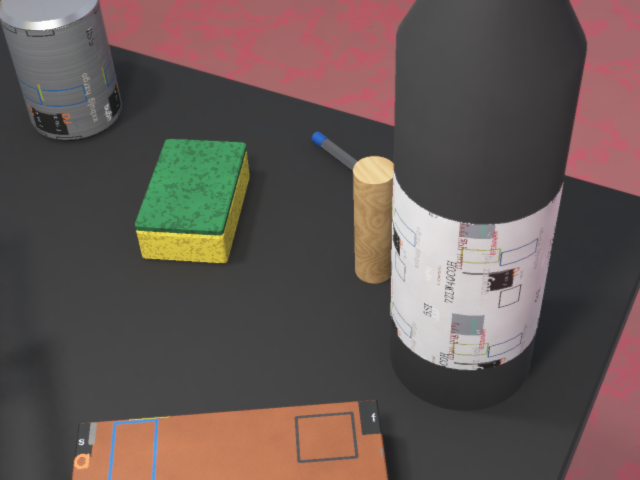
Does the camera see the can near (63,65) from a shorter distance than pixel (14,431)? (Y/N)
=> N.
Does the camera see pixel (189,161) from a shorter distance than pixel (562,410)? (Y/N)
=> N.
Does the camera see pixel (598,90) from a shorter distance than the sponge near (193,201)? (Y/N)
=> N.
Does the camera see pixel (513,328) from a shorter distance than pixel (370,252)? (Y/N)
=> Y.
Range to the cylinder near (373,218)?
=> 62.7 centimeters.
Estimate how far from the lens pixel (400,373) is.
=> 60.6 centimeters.
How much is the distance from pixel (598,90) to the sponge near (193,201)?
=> 146.7 centimeters.
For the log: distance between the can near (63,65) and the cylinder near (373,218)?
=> 27.6 centimeters.
